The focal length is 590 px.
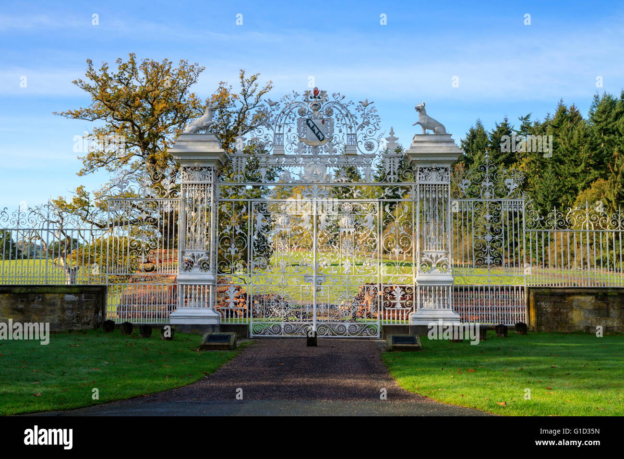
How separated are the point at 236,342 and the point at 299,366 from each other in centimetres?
236

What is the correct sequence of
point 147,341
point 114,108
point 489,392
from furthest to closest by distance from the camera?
point 114,108, point 147,341, point 489,392

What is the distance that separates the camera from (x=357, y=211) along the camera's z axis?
40.8 ft

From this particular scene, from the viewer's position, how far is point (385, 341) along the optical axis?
38.8ft

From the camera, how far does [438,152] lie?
1206 cm

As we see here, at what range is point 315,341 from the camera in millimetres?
11039

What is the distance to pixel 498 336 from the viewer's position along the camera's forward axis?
11836 millimetres

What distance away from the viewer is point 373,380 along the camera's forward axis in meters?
7.65

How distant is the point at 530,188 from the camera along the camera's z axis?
3105cm

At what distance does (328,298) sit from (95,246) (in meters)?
5.03

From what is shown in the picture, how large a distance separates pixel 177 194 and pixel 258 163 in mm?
1996

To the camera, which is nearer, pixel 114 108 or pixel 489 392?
pixel 489 392

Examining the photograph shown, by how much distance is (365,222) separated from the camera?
12.4 meters

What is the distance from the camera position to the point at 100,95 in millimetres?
17828

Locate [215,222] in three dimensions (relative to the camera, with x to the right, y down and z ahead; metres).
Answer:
(-2.03, -0.15, 12.47)

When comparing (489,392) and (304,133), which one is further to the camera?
(304,133)

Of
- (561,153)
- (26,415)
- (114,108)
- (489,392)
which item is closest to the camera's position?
(26,415)

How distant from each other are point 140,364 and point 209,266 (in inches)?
155

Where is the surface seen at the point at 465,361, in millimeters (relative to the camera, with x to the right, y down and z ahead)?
(2306, 1981, 8883)

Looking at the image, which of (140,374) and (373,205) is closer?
(140,374)

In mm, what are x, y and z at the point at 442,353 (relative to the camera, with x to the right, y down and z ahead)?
(2168, 2056, 9828)

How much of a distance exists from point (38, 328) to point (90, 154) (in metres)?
7.56

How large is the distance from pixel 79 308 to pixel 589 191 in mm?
22428
